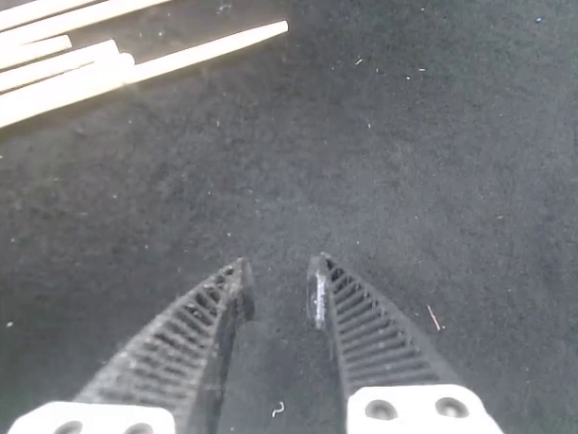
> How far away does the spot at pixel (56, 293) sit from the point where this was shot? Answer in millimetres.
Roughly 142 millimetres.
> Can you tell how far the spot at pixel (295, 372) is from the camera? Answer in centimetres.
It's about 14.5 centimetres away.
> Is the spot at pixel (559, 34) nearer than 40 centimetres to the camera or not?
Yes
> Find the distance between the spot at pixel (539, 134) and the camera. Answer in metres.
Its depth is about 0.178 metres.
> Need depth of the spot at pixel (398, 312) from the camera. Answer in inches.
4.1 inches or so.
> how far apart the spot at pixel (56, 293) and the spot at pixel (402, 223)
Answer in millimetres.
Just about 124 millimetres.
